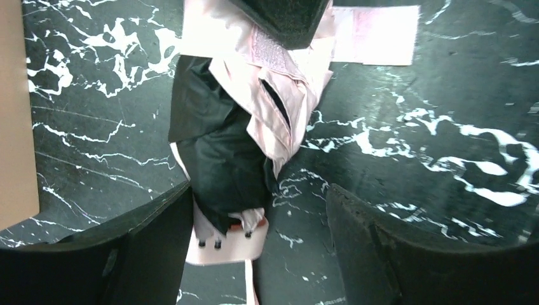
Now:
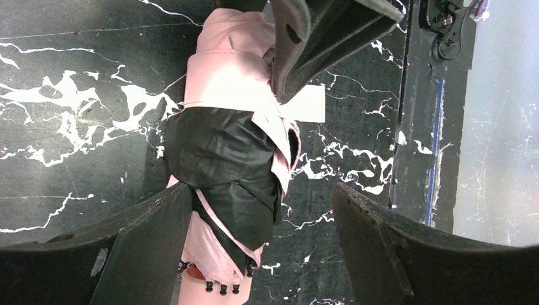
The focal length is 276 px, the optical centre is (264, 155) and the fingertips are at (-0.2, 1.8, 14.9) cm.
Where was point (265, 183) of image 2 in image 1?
[234, 143]
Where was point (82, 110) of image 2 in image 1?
[128, 53]
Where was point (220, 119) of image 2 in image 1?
[183, 66]
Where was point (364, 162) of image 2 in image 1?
[485, 148]
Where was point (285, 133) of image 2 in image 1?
[250, 85]
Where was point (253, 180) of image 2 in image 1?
[218, 138]
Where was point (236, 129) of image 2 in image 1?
[191, 78]
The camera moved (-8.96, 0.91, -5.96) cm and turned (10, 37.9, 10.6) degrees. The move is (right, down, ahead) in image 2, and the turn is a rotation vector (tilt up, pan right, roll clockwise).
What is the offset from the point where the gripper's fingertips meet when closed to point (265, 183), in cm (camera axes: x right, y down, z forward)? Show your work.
Match in image 1: (234, 143)
Lens distortion: small
Without the rotation = (234, 143) rotated by (-10, -37.9, -10.6) degrees = (-2, 228)
Parallax in x = -2 - 265 = -267 px
Pixels from centre = -2 - 264 = -266 px
Depth = (focal length * move right - pixels from centre * move ahead) / parallax = (276 * (-8.96) - (-266) * (-5.96)) / (-267) = (-2472.96 - 1585.36) / (-267) = -4058.32 / (-267) = 15.2 cm
Right of the camera = (x - centre x) * depth / focal length = (265 - 264) * 15.2 / 276 = 0.1 cm
Down from the camera = (y - centre y) * depth / focal length = (183 - 155) * 15.2 / 276 = 1.5 cm
From the fingertips = (right, down, depth) - fingertips = (0.1, 1.5, 15.2) - (-0.2, 1.8, 14.9) = (0.3, -0.3, 0.3) cm
Between the fingers? yes
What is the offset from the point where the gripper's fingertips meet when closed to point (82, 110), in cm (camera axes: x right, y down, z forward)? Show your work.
Match in image 1: (128, 53)
Lens distortion: small
Without the rotation = (128, 53) rotated by (-10, -37.9, -10.6) degrees = (-312, 110)
Parallax in x = -312 - 82 = -394 px
Pixels from centre = -312 - 264 = -576 px
Depth = (focal length * move right - pixels from centre * move ahead) / parallax = (276 * (-8.96) - (-576) * (-5.96)) / (-394) = (-2472.96 - 3432.96) / (-394) = -5905.92 / (-394) = 15.0 cm
Right of the camera = (x - centre x) * depth / focal length = (82 - 264) * 15.0 / 276 = -9.9 cm
Down from the camera = (y - centre y) * depth / focal length = (110 - 155) * 15.0 / 276 = -2.4 cm
From the fingertips = (right, down, depth) - fingertips = (-9.9, -2.4, 15.0) - (-0.2, 1.8, 14.9) = (-9.7, -4.2, 0.1) cm
Between the fingers? no
